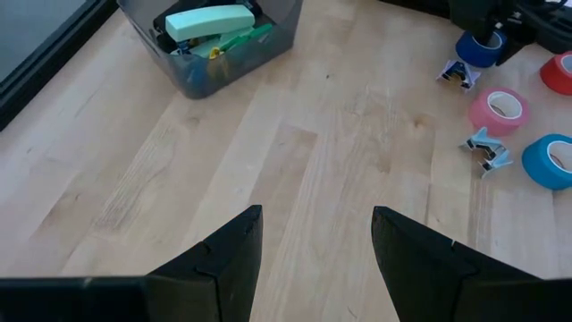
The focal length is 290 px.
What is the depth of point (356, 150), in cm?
34.5
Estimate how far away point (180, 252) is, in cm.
28.4
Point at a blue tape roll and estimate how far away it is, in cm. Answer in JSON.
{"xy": [552, 177], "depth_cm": 32.3}
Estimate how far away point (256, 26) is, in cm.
41.8
